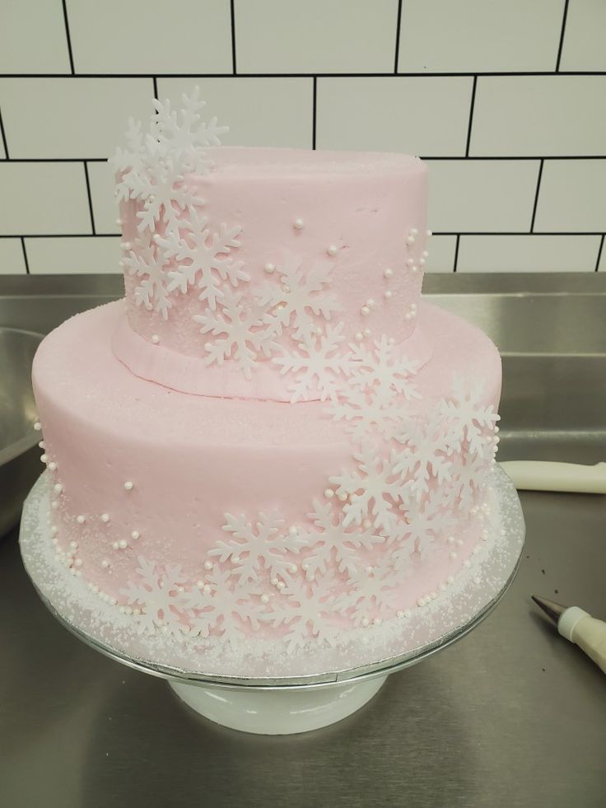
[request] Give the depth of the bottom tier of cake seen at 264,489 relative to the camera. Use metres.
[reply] 0.503 metres
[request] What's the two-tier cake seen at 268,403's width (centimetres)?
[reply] 25.5 centimetres
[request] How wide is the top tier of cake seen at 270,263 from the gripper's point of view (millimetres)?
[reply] 172 millimetres
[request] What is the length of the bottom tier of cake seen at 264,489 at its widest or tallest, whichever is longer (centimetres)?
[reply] 23.8 centimetres
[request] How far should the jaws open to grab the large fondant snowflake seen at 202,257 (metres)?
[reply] 0.047 metres
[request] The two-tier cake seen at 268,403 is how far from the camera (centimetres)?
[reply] 52.6 centimetres
